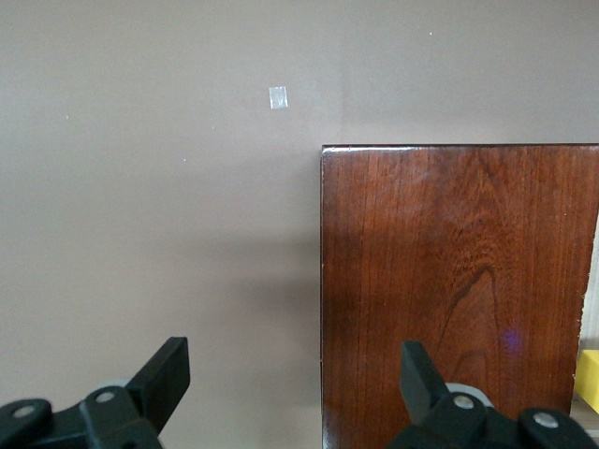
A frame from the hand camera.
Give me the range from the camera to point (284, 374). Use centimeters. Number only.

60.3

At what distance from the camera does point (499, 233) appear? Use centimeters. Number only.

33.8

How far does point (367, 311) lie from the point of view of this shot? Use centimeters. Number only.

35.6

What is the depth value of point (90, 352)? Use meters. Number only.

0.605

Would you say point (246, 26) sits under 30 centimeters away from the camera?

no

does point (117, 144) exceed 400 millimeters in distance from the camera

yes

